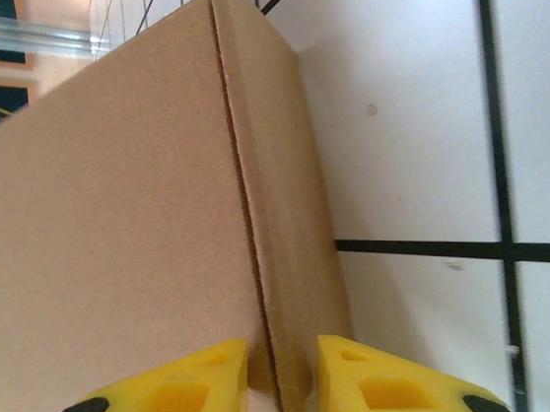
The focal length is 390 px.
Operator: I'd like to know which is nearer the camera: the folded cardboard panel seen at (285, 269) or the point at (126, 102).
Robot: the folded cardboard panel seen at (285, 269)
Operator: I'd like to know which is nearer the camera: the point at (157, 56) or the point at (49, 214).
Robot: the point at (157, 56)
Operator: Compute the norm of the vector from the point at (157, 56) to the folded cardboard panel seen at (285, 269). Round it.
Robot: 7 centimetres
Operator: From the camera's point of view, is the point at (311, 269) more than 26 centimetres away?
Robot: no
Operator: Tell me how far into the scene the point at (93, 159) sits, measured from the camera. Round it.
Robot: 13 centimetres
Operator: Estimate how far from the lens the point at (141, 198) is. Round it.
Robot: 12 centimetres
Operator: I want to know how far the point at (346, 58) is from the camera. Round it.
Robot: 13 centimetres
